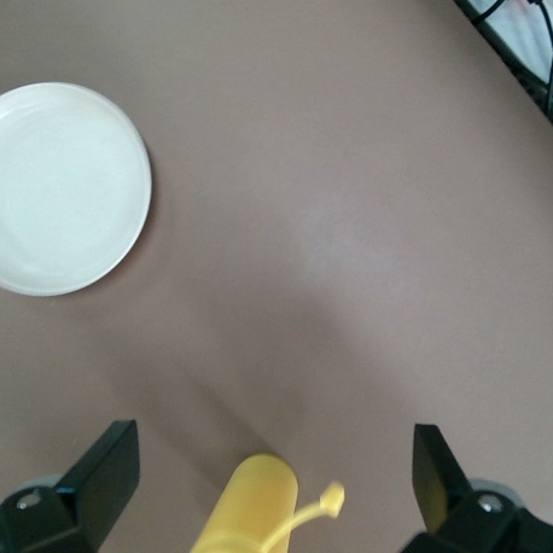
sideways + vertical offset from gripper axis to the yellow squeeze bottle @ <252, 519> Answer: 2.8 centimetres to the left, 13.7 centimetres down
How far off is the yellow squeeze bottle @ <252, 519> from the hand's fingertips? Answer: 20.3 centimetres
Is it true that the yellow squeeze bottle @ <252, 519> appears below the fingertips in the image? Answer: yes
